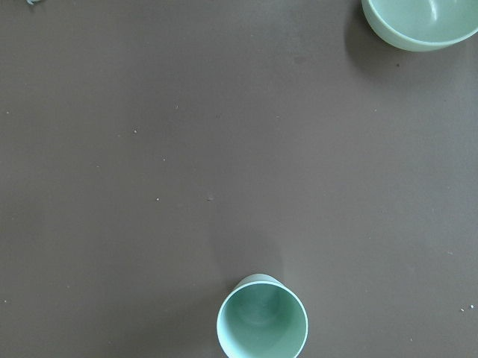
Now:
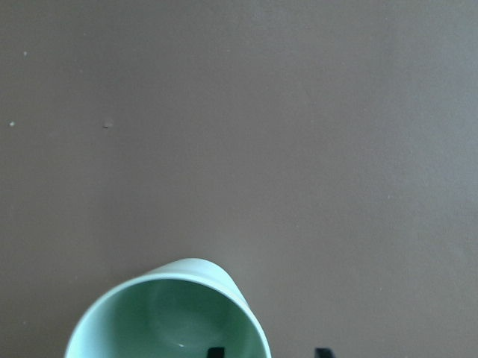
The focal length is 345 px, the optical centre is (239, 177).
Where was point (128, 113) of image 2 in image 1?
[221, 192]
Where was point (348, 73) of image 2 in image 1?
[345, 165]
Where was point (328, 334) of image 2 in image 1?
[338, 316]
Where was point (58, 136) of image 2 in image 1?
[183, 205]
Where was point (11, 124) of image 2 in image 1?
[157, 199]
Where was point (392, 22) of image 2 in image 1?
[370, 135]
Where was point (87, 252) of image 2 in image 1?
[201, 270]
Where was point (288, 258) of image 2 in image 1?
[313, 272]
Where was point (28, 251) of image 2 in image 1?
[168, 270]
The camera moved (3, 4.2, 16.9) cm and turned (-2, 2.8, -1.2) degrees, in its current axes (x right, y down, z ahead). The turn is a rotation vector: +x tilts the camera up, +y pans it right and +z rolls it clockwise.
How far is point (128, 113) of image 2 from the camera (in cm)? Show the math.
In image 1: (221, 192)
Lens distortion: small
Corrected for the turn = (221, 192) rotated by (2, -2.8, 1.2) degrees = (204, 179)
Shift in x = 204 − 128 = 76 px
Pixels from centre = 204 − 239 = -35 px
Depth = (focal length × move right − pixels from centre × move ahead) / shift = (345 × 3 − (-35) × 16.9) / 76 = (1035 − (-591.5)) / 76 = 1626.5 / 76 = 21.4 cm
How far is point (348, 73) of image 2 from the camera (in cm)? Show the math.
In image 1: (345, 165)
Lens distortion: small
Corrected for the turn = (345, 165) rotated by (2, -2.8, 1.2) degrees = (327, 155)
Shift in y = 155 − 73 = 82 px
Pixels from centre = 155 − 177 = -22 px
Depth = (focal length × move down − pixels from centre × move ahead) / shift = (345 × 4.2 − (-22) × 16.9) / 82 = (1449 − (-371.8)) / 82 = 1820.8 / 82 = 22.2 cm
